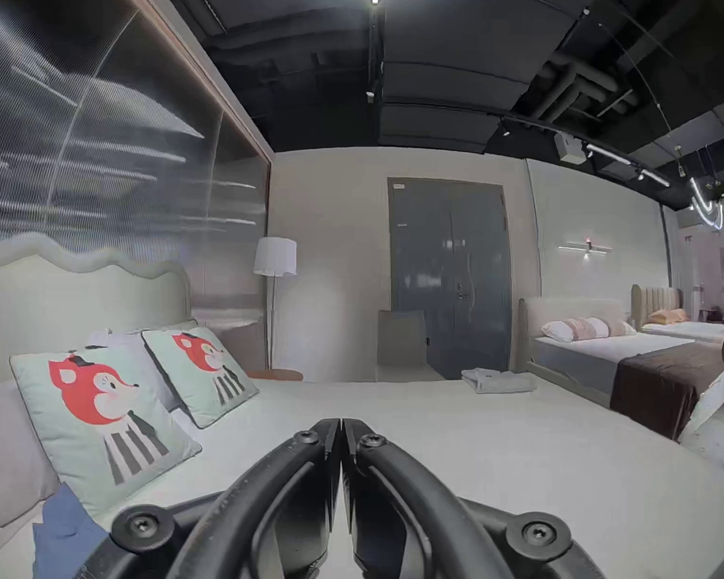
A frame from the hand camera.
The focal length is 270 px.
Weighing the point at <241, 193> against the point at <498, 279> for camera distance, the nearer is the point at <241, 193>.
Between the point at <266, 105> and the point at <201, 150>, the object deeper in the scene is the point at <266, 105>.
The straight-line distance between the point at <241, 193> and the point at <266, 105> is 1.87m.
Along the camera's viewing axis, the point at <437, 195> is 2.96m out.
